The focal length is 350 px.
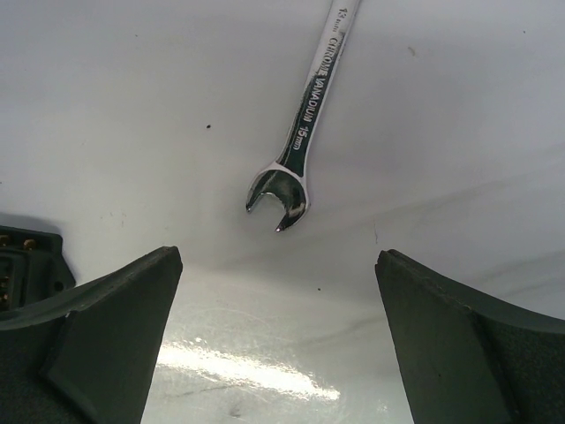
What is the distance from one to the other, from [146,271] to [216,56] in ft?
0.402

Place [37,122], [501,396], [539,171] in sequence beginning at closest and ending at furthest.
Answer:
[501,396]
[539,171]
[37,122]

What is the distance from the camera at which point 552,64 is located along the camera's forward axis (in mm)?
167

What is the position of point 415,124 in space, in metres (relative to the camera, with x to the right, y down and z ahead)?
(0.065, -0.045, 0.174)

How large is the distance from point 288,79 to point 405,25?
64mm

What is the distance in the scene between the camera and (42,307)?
8.1cm

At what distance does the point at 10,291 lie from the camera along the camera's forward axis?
0.558 feet

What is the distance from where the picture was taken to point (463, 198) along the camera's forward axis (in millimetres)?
173

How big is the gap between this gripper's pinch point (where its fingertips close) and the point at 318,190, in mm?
48

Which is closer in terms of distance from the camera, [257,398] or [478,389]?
[478,389]

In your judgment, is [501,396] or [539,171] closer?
[501,396]

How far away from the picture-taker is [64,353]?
0.233 ft

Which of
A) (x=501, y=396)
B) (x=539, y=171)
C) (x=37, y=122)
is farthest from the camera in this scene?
(x=37, y=122)

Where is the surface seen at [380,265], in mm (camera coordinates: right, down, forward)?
(41, 22, 149)

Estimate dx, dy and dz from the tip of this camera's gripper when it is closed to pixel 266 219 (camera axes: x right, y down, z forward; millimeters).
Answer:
(-4, -15, 33)

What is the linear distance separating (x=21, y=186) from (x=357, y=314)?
0.198m

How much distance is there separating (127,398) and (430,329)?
3.56 inches

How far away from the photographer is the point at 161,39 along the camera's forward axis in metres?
0.183

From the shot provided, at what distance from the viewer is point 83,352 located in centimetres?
7.8

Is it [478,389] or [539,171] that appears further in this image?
[539,171]

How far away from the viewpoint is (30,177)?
0.631ft

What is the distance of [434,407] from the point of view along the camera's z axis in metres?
0.096

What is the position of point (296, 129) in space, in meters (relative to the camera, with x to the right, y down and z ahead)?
(0.006, -0.043, 0.176)

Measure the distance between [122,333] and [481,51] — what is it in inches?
7.76

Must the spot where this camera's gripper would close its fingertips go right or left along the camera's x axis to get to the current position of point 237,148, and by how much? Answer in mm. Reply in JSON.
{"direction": "left", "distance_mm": 19}

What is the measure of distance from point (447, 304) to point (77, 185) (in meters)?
0.190

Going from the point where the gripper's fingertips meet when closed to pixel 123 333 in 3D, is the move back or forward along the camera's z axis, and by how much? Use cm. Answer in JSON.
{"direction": "back", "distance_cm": 5.1}
